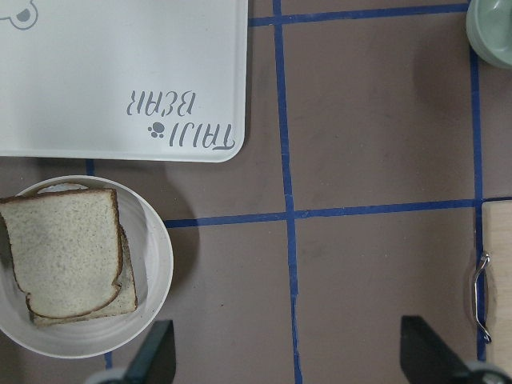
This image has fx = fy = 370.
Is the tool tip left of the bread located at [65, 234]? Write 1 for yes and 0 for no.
0
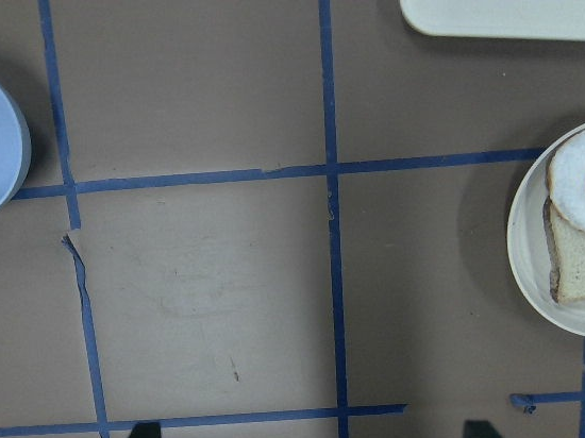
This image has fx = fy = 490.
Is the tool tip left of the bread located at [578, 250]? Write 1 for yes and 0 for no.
1
